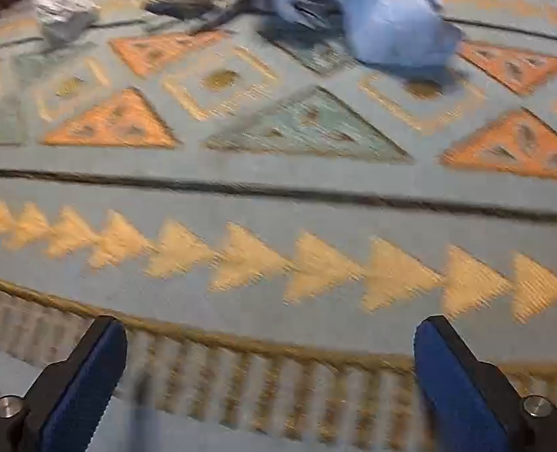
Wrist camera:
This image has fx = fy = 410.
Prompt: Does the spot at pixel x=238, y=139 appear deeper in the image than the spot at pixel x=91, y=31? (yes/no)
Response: No

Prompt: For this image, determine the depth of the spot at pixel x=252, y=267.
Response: 0.142 m

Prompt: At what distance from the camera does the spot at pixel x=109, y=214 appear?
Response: 0.161 m

